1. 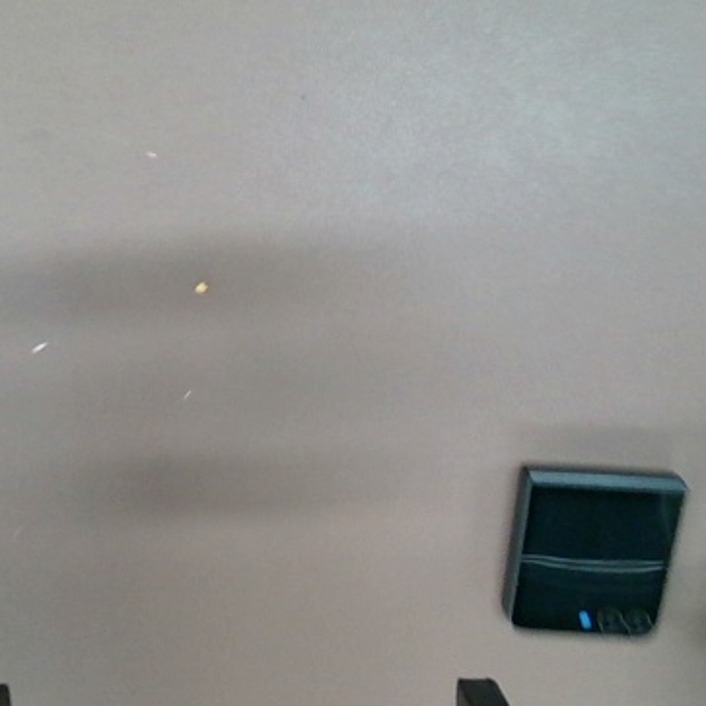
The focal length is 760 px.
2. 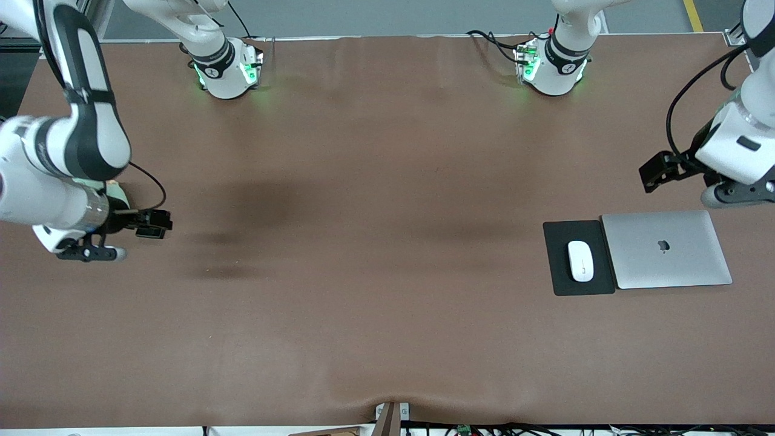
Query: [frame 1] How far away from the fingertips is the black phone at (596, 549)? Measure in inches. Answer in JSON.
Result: {"result_in": 9.7}
